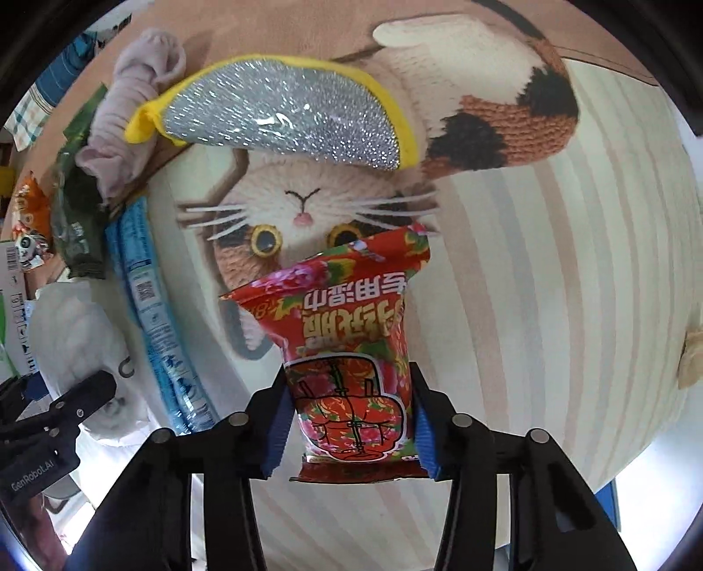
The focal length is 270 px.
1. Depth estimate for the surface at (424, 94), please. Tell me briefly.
3.7 inches or so.
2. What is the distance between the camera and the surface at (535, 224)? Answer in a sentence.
It's about 4.0 inches away.
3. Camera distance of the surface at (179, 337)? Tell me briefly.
Close to 4.8 inches.
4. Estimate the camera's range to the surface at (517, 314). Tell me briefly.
Estimated at 4.3 inches.
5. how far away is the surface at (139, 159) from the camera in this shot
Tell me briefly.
Around 4.2 inches.
